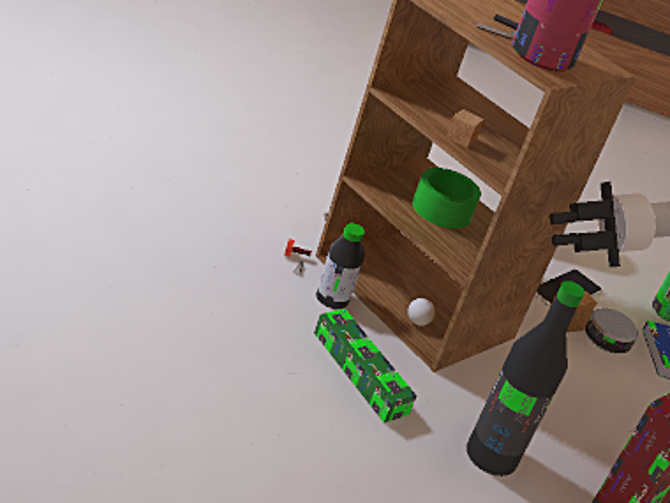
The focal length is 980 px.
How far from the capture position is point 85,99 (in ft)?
6.092

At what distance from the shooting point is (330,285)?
59.67 inches

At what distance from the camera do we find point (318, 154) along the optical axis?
1.915 metres

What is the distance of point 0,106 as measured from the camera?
176.3cm

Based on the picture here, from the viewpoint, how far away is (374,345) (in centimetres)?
143.0

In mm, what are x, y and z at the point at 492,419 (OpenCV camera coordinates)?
(210, 222, 1297)

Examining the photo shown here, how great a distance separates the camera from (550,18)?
1212mm

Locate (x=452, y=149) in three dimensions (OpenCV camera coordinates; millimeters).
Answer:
(164, -144, 1357)

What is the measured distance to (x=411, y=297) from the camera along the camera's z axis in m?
1.601

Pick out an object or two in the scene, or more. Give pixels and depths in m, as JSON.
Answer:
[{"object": "box", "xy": [365, 366], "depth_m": 1.388}, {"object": "bottle", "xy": [342, 269], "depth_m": 1.493}]

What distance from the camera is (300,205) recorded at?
1.752 meters
